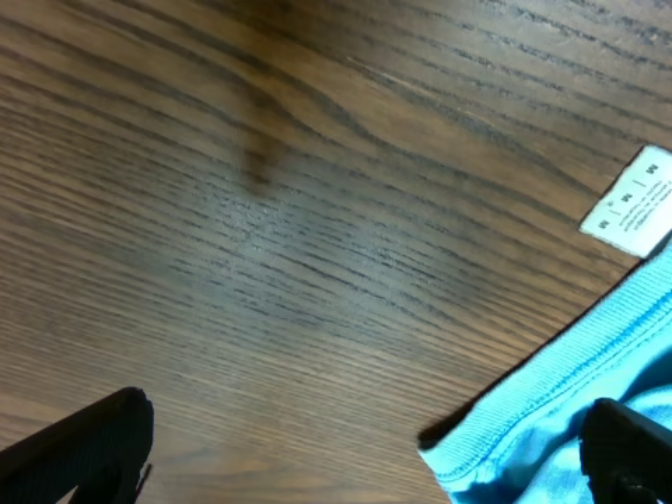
Input: Give me the range from the camera to the white label at column 646, row 200. I need it in mm.
Output: 112 mm
Input: Is distance camera to pixel column 251, row 46 smaller than 60 mm?
Output: no
Input: Tell me the distance from the viewpoint to pixel column 619, row 441. I need it in mm.
Output: 78 mm
Input: Checking: how far is pixel column 53, row 216 from my camera right now, in mm?
Output: 134 mm
Input: How far away from the viewer does pixel column 59, row 352 sit, in mm?
Output: 168 mm
Input: Report the depth value at pixel column 563, row 102. I need it in mm.
Output: 101 mm
Input: How far is it from the white label at column 646, row 200 over to pixel column 251, row 46, in mm?
Output: 104 mm
Input: Is pixel column 441, row 100 at a shallower depth than pixel column 268, row 290?
Output: yes
